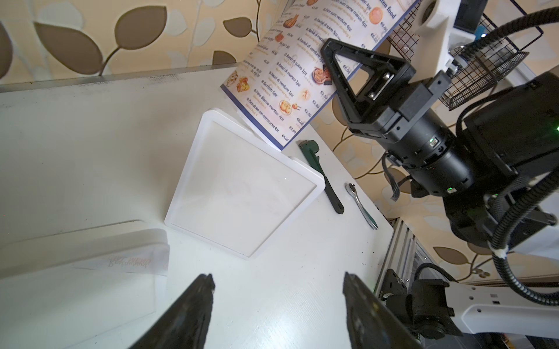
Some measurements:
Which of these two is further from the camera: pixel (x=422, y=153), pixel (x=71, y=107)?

Pixel (x=71, y=107).

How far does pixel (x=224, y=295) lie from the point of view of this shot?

Roughly 32.4cm.

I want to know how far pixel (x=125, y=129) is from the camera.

Roughly 36.6cm.

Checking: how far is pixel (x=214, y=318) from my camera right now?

Roughly 30.3cm.

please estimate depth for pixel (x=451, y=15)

Roughly 18.4cm.

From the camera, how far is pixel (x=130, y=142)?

Roughly 36.0cm.

